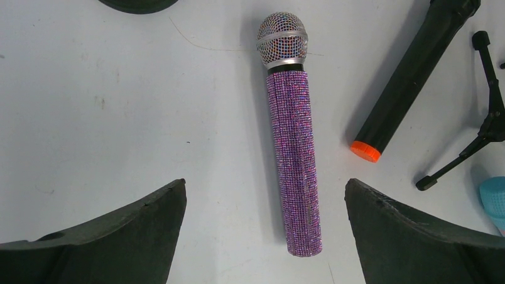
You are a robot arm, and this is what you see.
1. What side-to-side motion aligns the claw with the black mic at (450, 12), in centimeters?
right: 20.1
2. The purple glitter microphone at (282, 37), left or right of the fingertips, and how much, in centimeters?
right: 1.5
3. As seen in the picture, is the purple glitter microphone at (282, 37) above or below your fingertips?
above
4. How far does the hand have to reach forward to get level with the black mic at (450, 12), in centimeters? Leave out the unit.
22.3
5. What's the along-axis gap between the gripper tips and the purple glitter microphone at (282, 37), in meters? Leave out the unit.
0.155
